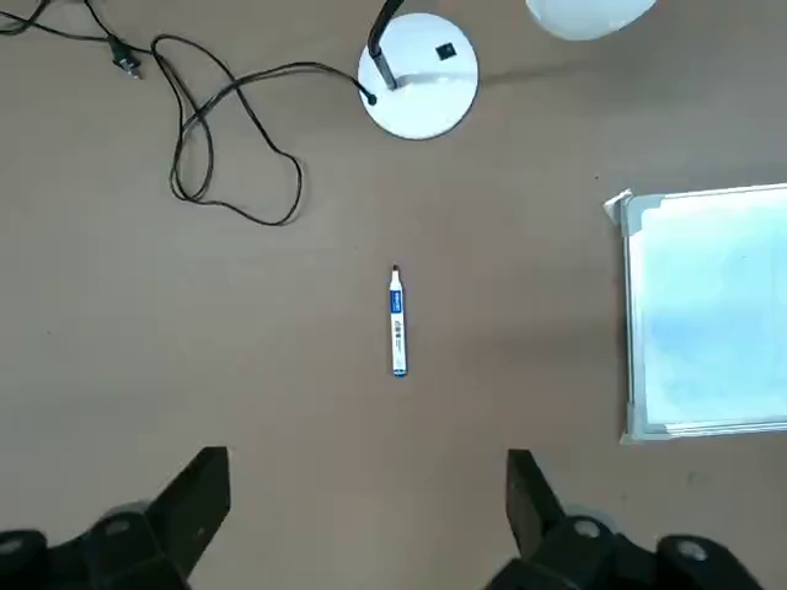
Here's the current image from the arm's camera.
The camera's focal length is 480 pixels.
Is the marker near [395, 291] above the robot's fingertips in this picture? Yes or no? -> Yes.
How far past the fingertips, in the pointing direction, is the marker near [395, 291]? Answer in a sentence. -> In the pointing direction, the distance still to close between the jaws and the marker near [395, 291] is 0.432 meters.
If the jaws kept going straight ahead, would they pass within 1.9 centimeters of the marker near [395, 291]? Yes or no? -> Yes
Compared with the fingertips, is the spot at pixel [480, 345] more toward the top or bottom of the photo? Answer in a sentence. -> The spot at pixel [480, 345] is closer to the top edge than the fingertips.
